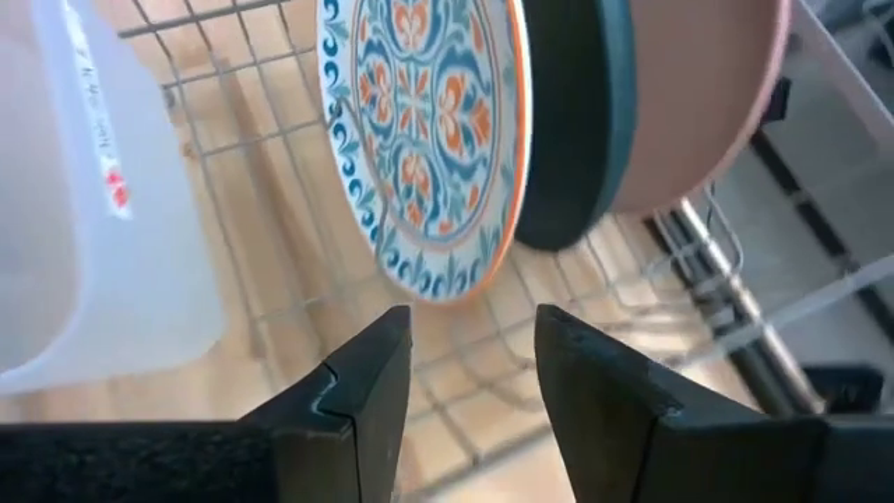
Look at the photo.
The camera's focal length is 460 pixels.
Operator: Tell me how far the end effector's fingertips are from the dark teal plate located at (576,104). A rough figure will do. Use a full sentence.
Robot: From the end effector fingertips to the dark teal plate located at (576,104) it is 91 millimetres.
